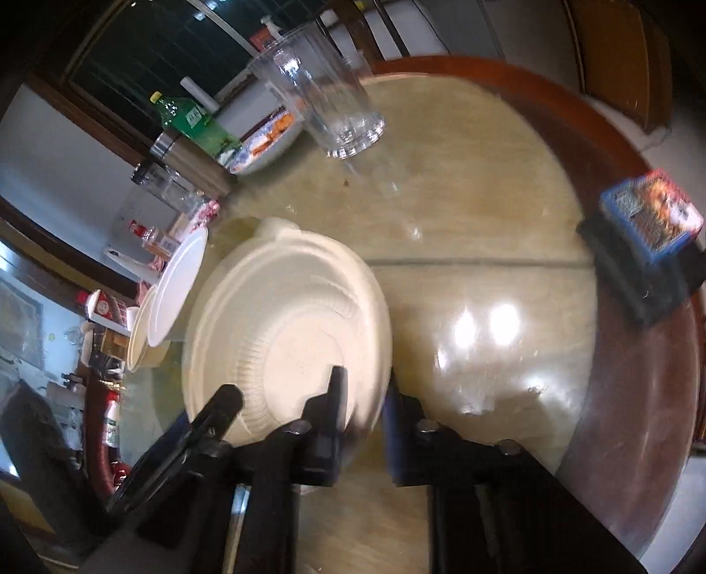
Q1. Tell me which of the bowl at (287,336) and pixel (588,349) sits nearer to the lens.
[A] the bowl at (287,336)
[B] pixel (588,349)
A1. B

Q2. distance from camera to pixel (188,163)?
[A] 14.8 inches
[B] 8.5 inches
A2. A

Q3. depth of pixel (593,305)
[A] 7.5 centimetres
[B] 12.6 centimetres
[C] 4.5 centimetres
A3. B

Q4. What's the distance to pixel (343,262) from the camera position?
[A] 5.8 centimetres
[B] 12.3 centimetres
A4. B

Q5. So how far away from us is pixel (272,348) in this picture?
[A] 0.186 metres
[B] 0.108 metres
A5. A

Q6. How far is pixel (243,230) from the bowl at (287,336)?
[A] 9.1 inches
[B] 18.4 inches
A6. A

